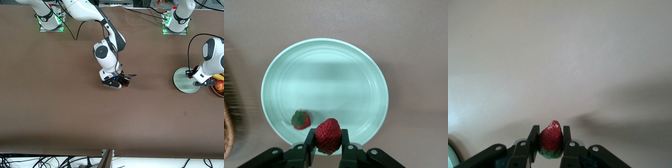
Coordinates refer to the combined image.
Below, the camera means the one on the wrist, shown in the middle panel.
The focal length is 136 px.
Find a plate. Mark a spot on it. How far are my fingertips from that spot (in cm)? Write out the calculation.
Where the fingertips would meet: at (328, 136), depth ≈ 16.4 cm
Plate: at (325, 62), depth ≈ 21.1 cm
Ahead = object depth − fingertip depth = 21.1 − 16.4 = 4.7 cm
Right of the fingertips ≈ -0.7 cm
Down from the fingertips ≈ -9.7 cm
Distance = √(ahead² + right² + down²) = √(4.7² + (-0.7)² + (-9.7)²) = 10.8 cm
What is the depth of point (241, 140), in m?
0.27
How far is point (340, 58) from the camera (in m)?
0.21
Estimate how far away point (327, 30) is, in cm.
20.1
